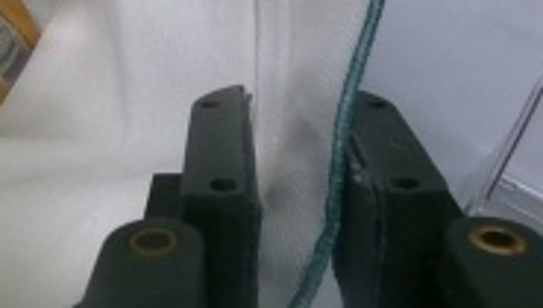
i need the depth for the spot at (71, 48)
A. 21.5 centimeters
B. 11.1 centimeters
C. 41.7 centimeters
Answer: A
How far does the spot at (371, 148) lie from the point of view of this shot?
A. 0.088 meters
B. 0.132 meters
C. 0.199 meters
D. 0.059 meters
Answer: A
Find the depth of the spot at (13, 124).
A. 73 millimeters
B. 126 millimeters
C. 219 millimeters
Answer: C
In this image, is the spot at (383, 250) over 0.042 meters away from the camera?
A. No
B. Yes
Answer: B
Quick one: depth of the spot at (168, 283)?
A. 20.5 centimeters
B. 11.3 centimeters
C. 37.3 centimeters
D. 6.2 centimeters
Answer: D
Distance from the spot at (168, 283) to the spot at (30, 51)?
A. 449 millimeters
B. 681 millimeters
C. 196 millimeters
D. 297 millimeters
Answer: C
